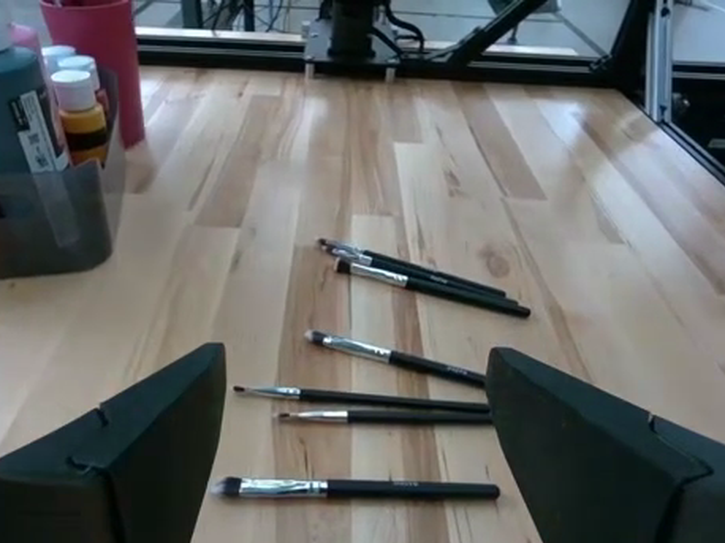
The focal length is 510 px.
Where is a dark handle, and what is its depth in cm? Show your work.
Location: (345, 489)
Edges: (328, 488), (499, 492)
Size in the image = √((499 − 328)² + (492 − 488)²) = 171 px
True size ≈ 8.2 cm
Depth = focal length × true size ÷ size in the image = 510 × 8.2 ÷ 171 = 24.5 cm
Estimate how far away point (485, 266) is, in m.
0.38
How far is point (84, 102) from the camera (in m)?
0.38
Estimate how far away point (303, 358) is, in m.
0.31
